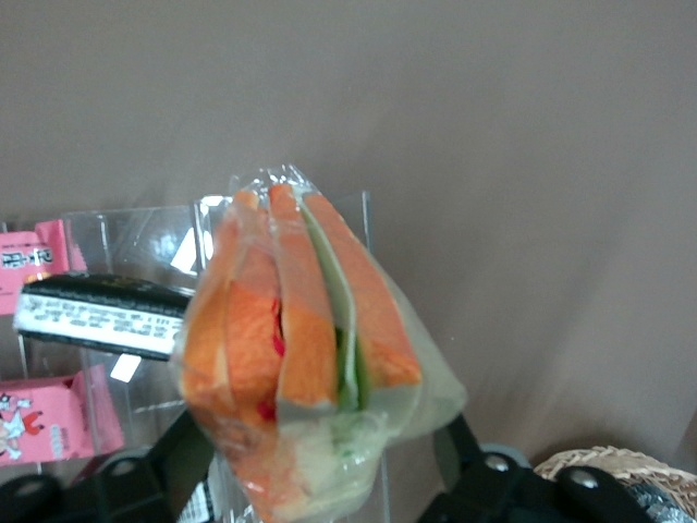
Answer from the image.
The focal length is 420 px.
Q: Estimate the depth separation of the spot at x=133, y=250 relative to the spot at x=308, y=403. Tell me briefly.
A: Something like 226 millimetres.
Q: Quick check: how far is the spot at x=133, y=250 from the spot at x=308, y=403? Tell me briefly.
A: Estimated: 277 millimetres.
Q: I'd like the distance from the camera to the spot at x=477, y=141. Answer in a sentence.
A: That's 348 millimetres.
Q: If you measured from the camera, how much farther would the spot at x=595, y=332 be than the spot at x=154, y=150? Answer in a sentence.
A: It's 70 millimetres farther away.
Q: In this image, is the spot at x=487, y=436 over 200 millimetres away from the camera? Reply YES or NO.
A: YES
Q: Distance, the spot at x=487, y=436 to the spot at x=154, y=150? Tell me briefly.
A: Roughly 364 millimetres.
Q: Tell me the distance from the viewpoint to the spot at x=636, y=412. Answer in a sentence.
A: I'd say 394 millimetres.
